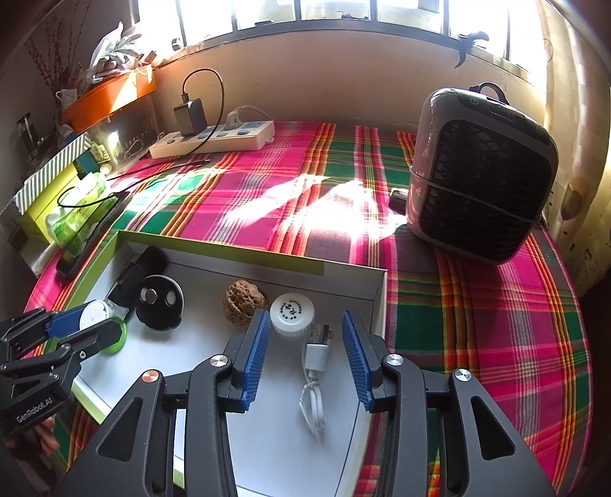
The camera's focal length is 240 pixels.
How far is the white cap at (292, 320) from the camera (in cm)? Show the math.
True size ≈ 2.7 cm
Edge pixels: (292, 292), (292, 337)
Size in pixels = 337 - 292 = 45 px
Distance from the camera = focal length · true size / size in pixels = 240 · 2.7 / 45 = 14.4 cm
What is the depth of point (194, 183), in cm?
28.0
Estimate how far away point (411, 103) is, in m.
0.341
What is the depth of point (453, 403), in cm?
5.5
